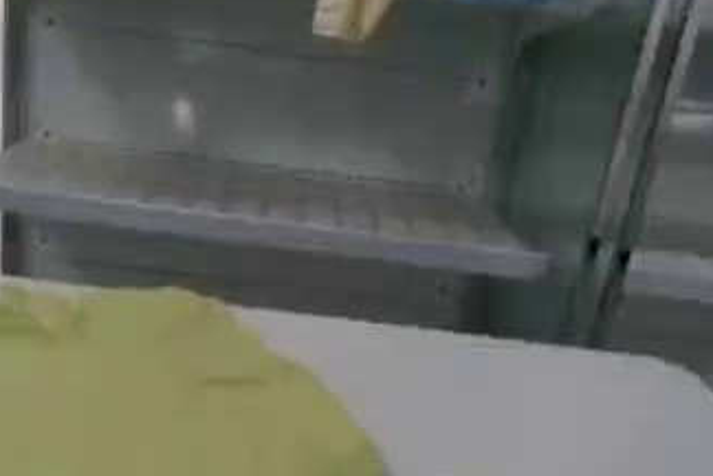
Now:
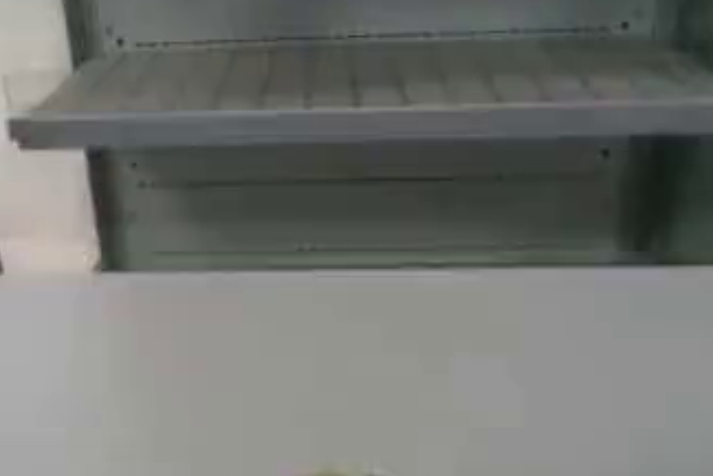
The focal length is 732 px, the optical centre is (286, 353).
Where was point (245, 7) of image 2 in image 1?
[157, 124]
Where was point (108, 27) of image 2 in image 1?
[38, 122]
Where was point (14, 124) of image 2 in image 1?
out of view
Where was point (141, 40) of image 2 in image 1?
[66, 136]
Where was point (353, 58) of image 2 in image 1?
[235, 177]
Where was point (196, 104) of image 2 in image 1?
[93, 190]
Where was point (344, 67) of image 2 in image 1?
[225, 182]
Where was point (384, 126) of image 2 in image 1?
[239, 230]
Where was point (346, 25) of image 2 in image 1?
[239, 152]
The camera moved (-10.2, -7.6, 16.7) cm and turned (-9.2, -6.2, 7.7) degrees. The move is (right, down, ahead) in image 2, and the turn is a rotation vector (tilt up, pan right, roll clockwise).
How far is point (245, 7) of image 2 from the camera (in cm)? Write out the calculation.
In image 1: (157, 124)
Lens distortion: small
Without the rotation = (157, 124) rotated by (9.2, 6.2, -7.7) degrees = (193, 8)
Shift in x = 193 - 245 = -52 px
Pixels from centre = 193 - 286 = -93 px
Depth = (focal length × move right - pixels from centre × move ahead) / shift = (732 × (-10.2) - (-93) × 16.7) / (-52) = (-7466.4 - (-1553.1)) / (-52) = -5913.3 / (-52) = 113.7 cm
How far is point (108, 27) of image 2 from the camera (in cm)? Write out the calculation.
In image 1: (38, 122)
Lens distortion: small
Without the rotation = (38, 122) rotated by (9.2, 6.2, -7.7) degrees = (74, 28)
Shift in x = 74 - 108 = -34 px
Pixels from centre = 74 - 286 = -212 px
Depth = (focal length × move right - pixels from centre × move ahead) / shift = (732 × (-10.2) - (-212) × 16.7) / (-34) = (-7466.4 - (-3540.4)) / (-34) = -3926 / (-34) = 115.5 cm
